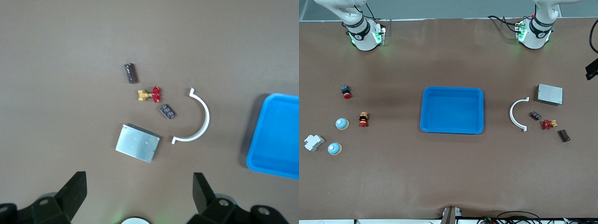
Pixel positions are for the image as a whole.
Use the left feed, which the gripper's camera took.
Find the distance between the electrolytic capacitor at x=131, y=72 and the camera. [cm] about 58.7 cm
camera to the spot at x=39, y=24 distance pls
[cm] about 60.8 cm
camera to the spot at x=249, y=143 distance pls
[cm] about 61.5 cm
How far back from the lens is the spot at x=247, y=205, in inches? about 26.0 in
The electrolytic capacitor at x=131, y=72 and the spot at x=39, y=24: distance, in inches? about 14.1 in
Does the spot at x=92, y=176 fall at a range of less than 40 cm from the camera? no
